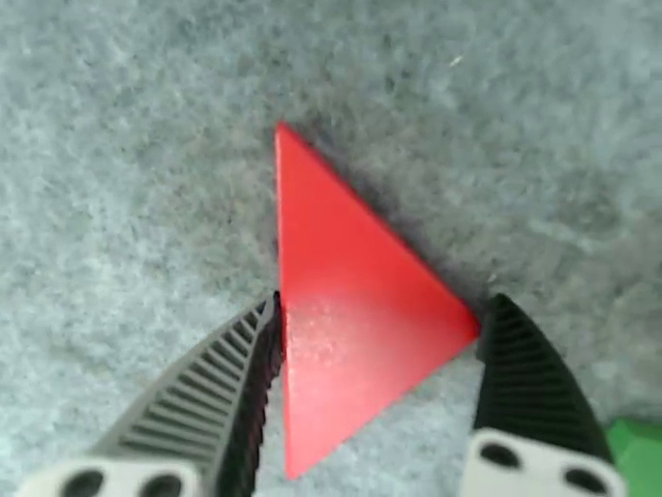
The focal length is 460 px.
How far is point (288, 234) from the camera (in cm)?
10.3
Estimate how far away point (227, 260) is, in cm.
11.6
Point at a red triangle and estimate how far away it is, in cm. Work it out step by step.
Location: (373, 321)
Edge pixels: (282, 300), (453, 295)
Size in pixels = √((453 − 282)² + (300 − 295)²) = 171 px
Physical size ≈ 4.0 cm
Depth = focal length × physical size ÷ size in pixels = 460 × 4.0 ÷ 171 = 10.8 cm
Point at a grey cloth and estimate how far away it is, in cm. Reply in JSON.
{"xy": [494, 126], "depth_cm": 10.3}
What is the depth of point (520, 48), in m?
0.097
